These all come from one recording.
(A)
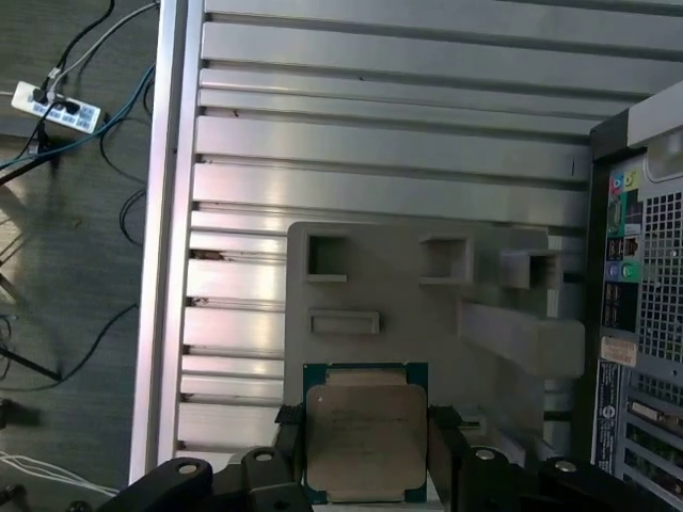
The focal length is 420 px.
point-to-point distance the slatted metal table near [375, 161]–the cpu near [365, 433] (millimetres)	255
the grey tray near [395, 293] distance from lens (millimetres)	347
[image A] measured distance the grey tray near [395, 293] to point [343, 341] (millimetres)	58
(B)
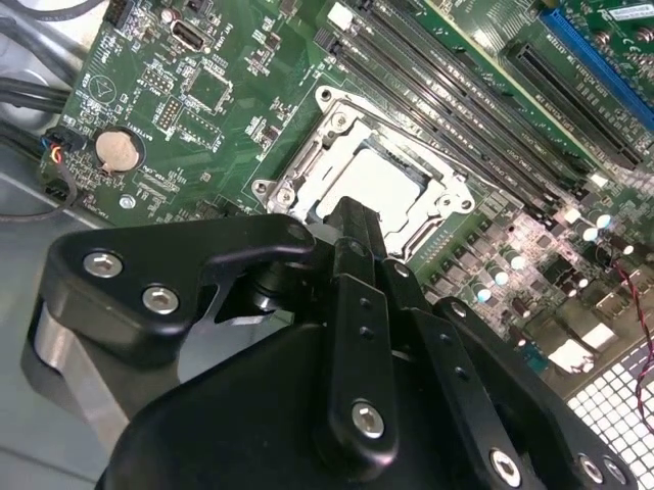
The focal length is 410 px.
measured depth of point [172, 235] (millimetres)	87
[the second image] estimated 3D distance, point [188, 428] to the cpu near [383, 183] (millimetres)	165
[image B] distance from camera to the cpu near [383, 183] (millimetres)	204
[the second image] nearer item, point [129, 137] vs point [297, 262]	point [297, 262]
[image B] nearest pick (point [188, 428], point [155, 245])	point [188, 428]
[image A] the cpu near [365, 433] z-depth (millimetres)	143
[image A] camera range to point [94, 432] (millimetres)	1152
